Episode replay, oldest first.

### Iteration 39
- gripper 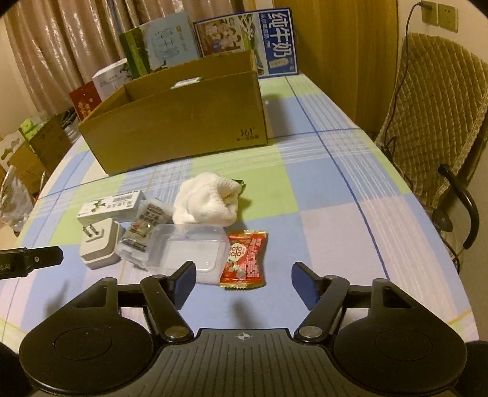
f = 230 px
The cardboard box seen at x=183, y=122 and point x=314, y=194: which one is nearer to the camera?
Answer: point x=314, y=194
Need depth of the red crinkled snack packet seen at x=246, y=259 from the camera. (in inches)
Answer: about 8.4 in
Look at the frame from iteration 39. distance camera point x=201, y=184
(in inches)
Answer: about 10.0 in
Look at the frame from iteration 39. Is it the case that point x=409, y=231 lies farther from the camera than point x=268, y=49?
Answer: no

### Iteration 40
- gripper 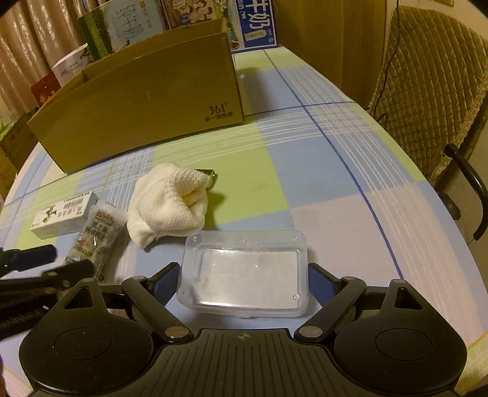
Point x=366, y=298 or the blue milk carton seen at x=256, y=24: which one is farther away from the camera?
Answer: the blue milk carton seen at x=256, y=24
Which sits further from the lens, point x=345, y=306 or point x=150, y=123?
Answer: point x=150, y=123
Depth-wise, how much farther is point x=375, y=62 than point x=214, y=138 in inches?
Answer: about 14.3 in

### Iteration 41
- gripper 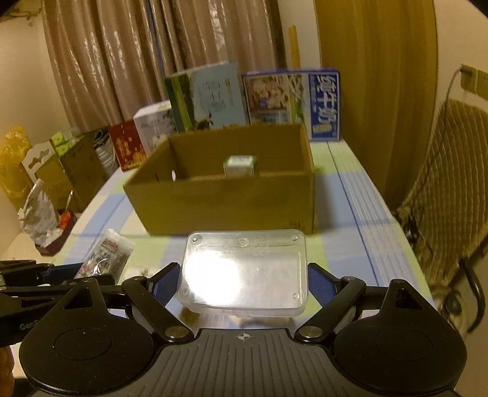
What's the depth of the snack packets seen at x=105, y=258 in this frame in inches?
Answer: about 7.2 in
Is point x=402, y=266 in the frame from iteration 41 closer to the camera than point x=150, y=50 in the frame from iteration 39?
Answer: yes
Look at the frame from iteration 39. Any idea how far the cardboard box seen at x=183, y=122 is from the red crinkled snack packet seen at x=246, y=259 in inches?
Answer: about 9.4 in
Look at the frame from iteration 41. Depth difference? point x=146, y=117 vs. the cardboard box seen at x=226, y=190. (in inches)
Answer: about 9.8 in
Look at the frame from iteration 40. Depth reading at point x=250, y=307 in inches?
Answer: about 4.7 in
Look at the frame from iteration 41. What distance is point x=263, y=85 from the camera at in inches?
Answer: about 22.4 in
